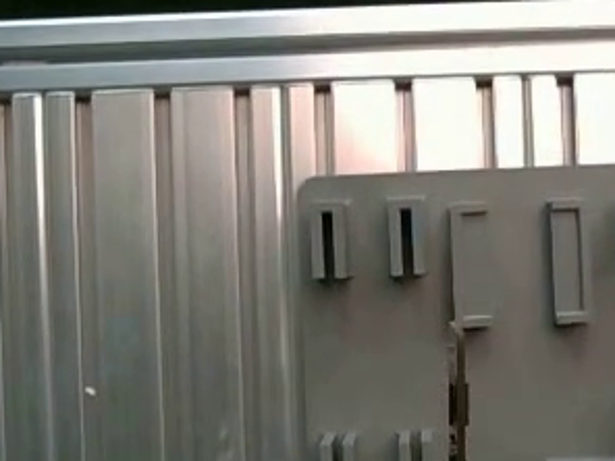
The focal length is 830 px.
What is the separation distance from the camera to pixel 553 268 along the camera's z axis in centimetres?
37.6

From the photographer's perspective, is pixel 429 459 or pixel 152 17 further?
pixel 152 17

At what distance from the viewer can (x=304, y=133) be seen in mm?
408

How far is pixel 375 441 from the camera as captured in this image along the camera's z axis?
0.39m

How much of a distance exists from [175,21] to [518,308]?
8.57 inches

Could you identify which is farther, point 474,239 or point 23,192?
point 23,192

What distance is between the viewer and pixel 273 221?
1.335ft

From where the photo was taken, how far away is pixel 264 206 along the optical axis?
0.41 metres

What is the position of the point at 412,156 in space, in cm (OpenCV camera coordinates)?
(5.2, -3.6, 40.2)

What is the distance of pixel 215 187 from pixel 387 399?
0.13 m

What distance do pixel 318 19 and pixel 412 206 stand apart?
0.11m

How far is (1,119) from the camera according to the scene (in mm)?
429

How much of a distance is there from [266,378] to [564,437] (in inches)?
5.74

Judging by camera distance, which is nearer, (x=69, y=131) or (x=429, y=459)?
(x=429, y=459)

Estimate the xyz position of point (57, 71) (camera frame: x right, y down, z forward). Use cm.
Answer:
(-12.2, -7.8, 42.4)

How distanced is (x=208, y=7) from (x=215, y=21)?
2.866 ft

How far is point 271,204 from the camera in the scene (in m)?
0.41

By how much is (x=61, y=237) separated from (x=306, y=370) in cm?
13.7

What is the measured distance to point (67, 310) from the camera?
0.42 meters

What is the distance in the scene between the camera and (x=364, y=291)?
15.53 inches

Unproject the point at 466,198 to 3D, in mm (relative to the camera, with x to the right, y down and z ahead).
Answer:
(76, -15, 389)
